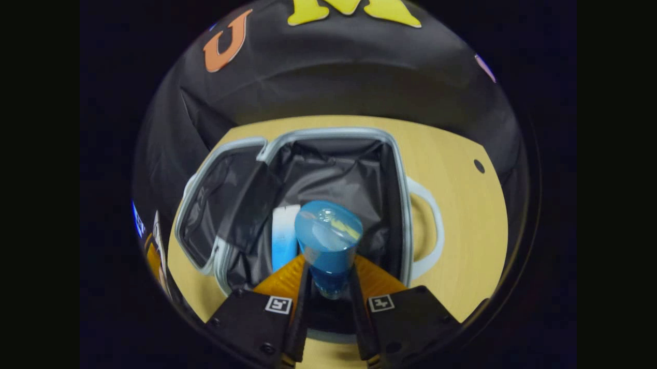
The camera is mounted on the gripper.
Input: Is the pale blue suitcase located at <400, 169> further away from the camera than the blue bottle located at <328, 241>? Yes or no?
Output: yes
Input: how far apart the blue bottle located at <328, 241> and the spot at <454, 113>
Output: 641 millimetres
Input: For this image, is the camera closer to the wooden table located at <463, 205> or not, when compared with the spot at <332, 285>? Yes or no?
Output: no
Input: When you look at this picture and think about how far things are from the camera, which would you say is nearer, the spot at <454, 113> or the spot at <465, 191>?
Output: the spot at <465, 191>
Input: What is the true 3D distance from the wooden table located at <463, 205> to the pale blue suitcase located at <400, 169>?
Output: 182 millimetres
